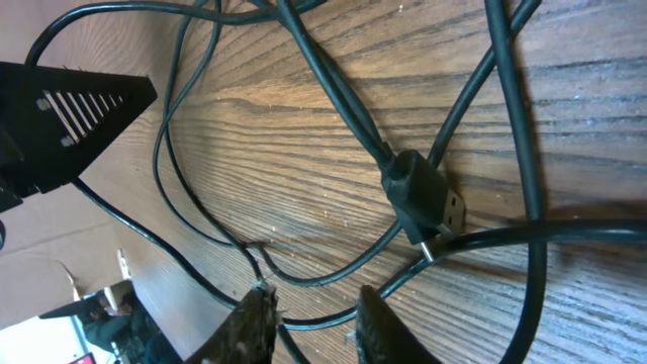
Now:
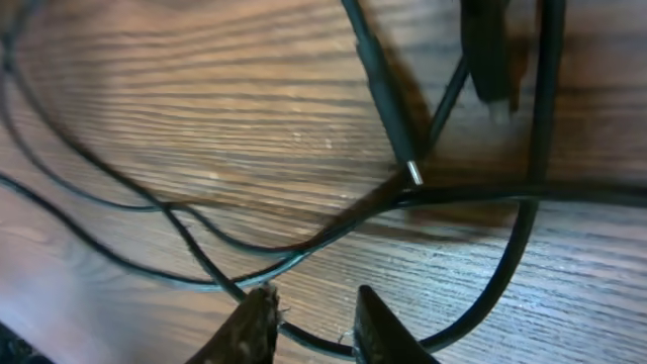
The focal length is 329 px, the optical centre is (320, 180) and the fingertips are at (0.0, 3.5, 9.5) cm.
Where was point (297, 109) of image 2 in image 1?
[325, 195]
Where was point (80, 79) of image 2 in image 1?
[197, 146]
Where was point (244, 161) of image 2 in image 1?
[293, 223]
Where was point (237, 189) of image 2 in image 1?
[287, 242]
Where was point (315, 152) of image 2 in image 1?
[338, 227]
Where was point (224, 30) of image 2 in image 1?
[280, 132]
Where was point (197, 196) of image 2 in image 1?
[263, 241]
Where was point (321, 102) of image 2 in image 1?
[340, 193]
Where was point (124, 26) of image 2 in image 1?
[223, 118]
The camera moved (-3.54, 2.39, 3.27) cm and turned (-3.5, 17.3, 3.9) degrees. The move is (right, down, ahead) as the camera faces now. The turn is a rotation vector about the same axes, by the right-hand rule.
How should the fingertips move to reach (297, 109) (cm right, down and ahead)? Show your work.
Same point in image 1: (325, 195)
Lens distortion: small
With the camera's turn undone = (325, 195) rotated by (3.5, -17.3, -3.9) degrees = (223, 178)
Parallax in x = 223 − 297 = -74 px
Pixels from centre = 223 − 320 = -97 px
Depth = (focal length × move right − pixels from centre × move ahead) ÷ parallax = (329 × (-3.54) − (-97) × 3.27) ÷ (-74) = (-1164.66 − (-317.19)) ÷ (-74) = -847.47 ÷ (-74) = 11.5 cm
Right of the camera = (x − centre x) × depth ÷ focal length = (297 − 320) × 11.5 ÷ 329 = -0.8 cm
Down from the camera = (y − centre y) × depth ÷ focal length = (109 − 180) × 11.5 ÷ 329 = -2.5 cm
From the fingertips = (right, down, depth) − fingertips = (-0.8, -2.5, 11.5) − (0.0, 3.5, 9.5) = (-0.8, -6.0, 2.0) cm
Between the fingers? no
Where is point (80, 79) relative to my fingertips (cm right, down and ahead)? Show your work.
Same point in image 1: (197, 146)
Lens distortion: small
With the camera's turn undone = (197, 146) rotated by (3.5, -17.3, -3.9) degrees = (60, 131)
Parallax in y = 131 − 79 = 52 px
Pixels from centre = 131 − 180 = -49 px
Depth = (focal length × move down − pixels from centre × move ahead) ÷ parallax = (329 × 2.39 − (-49) × 3.27) ÷ 52 = (786.31 − (-160.23)) ÷ 52 = 946.54 ÷ 52 = 18.2 cm
Right of the camera ≈ -13.5 cm
Down from the camera ≈ -5.7 cm
From the fingertips = (right, down, depth) − fingertips = (-13.5, -5.7, 18.2) − (0.0, 3.5, 9.5) = (-13.5, -9.2, 8.7) cm
Between the fingers? no
